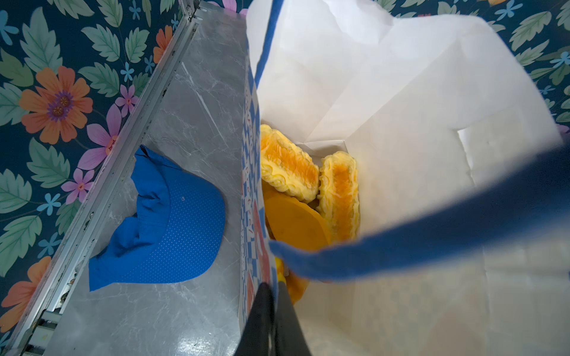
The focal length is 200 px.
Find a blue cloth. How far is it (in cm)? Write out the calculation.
Location: (163, 247)
Edges: (123, 221), (214, 259)
Size in pixels = sqrt((214 - 123)**2 + (259 - 221)**2) = 99 px
True size ~ 14.4 cm
Depth = focal length * true size / size in pixels = 200 * 14.4 / 99 = 29.1 cm
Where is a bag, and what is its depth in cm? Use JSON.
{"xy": [416, 94], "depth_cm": 18.0}
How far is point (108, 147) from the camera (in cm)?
39.0
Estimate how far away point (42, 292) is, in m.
0.314
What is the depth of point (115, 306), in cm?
29.3
